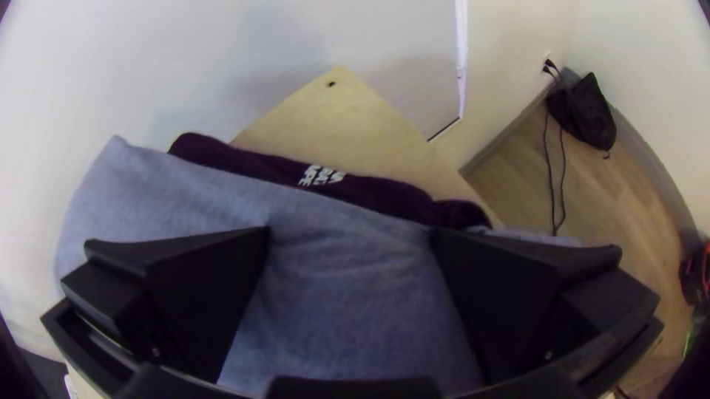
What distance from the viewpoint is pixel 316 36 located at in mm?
284

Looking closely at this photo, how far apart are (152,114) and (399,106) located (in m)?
0.405

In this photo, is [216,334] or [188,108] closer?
[216,334]

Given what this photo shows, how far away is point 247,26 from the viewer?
22.8 cm

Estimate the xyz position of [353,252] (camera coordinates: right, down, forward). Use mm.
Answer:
(-1, 34, 101)

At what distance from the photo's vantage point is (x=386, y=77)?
0.393m

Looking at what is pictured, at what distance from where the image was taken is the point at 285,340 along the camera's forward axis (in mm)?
79

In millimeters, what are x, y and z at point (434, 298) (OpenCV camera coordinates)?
(31, 51, 88)

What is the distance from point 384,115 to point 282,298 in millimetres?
135

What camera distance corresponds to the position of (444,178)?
0.147 m

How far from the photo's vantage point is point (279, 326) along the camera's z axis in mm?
83

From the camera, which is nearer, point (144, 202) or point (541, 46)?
point (144, 202)

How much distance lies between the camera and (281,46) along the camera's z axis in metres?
0.270

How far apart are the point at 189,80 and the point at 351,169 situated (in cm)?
22.3

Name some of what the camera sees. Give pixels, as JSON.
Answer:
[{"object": "grey-blue cloth", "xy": [347, 318]}]

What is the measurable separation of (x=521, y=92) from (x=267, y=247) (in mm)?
977

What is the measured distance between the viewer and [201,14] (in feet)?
0.617

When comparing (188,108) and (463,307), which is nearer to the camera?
(463,307)
